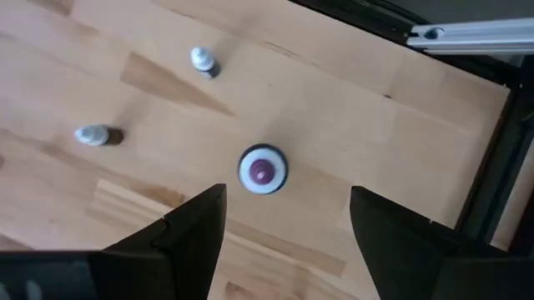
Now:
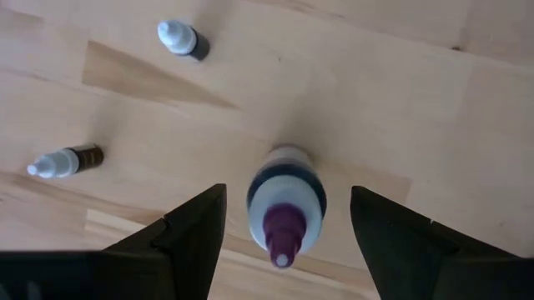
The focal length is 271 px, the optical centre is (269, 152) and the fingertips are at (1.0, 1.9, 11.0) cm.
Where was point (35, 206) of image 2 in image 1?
[56, 171]
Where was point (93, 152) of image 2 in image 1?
[118, 132]
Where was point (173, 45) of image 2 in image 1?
[199, 63]
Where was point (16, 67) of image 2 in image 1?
[68, 61]
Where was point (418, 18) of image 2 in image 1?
[364, 73]
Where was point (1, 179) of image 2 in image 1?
[32, 145]
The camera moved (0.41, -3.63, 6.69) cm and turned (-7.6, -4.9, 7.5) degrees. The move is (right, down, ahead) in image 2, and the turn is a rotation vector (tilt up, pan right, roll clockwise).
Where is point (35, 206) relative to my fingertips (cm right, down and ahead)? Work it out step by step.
Match in image 1: (56, 171)
Lens distortion: small
Corrected for the turn = (56, 171) rotated by (7.6, 4.9, -7.5) degrees = (94, 159)
Disparity in x = 94 − 35 = 59 px
Pixels from centre = 94 − 269 = -175 px
Depth = (focal length × move right − pixels from centre × move ahead) ÷ disparity = (271 × 0.41 − (-175) × 6.69) ÷ 59 = (111.11 − (-1170.75)) ÷ 59 = 1281.86 ÷ 59 = 21.7 cm
Right of the camera ≈ -19.0 cm
Down from the camera ≈ 4.4 cm
From the fingertips = (right, down, depth) − fingertips = (-19.0, 4.4, 21.7) − (1.0, 1.9, 11.0) = (-20.0, 2.5, 10.7) cm
If I closed now, would that point be between the fingertips? no
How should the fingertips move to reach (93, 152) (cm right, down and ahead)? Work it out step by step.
Match in image 1: (118, 132)
Lens distortion: small
Corrected for the turn = (118, 132) rotated by (7.6, 4.9, -7.5) degrees = (142, 115)
Disparity in x = 142 − 93 = 49 px
Pixels from centre = 142 − 269 = -127 px
Depth = (focal length × move right − pixels from centre × move ahead) ÷ disparity = (271 × 0.41 − (-127) × 6.69) ÷ 49 = (111.11 − (-849.63)) ÷ 49 = 960.74 ÷ 49 = 19.6 cm
Right of the camera = (x − centre x) × depth ÷ focal length = (93 − 269) × 19.6 ÷ 271 = -12.7 cm
Down from the camera = (y − centre y) × depth ÷ focal length = (152 − 152) × 19.6 ÷ 271 = 0.0 cm
From the fingertips = (right, down, depth) − fingertips = (-12.7, 0.0, 19.6) − (1.0, 1.9, 11.0) = (-13.7, -1.9, 8.6) cm
If I closed now, would that point be between the fingertips? no
